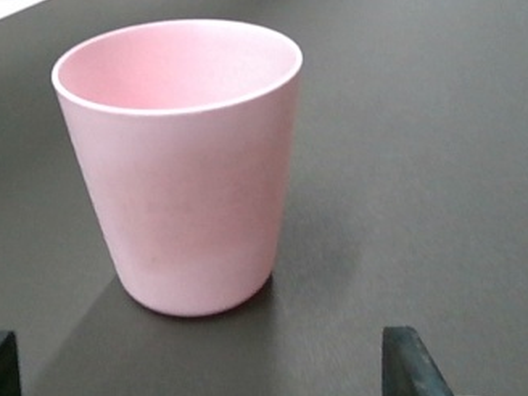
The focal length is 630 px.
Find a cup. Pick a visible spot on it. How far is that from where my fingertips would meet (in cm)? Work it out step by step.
Where the fingertips would meet: at (204, 371), depth ≈ 16.4 cm
Cup: at (179, 165), depth ≈ 16.8 cm
Ahead = object depth − fingertip depth = 16.8 − 16.4 = 0.4 cm
Right of the fingertips ≈ -0.7 cm
Down from the fingertips ≈ -5.4 cm
Distance = √(ahead² + right² + down²) = √(0.4² + (-0.7)² + (-5.4)²) = 5.5 cm
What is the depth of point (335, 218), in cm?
25.5
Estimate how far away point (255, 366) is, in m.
0.189
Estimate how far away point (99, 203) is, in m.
0.194
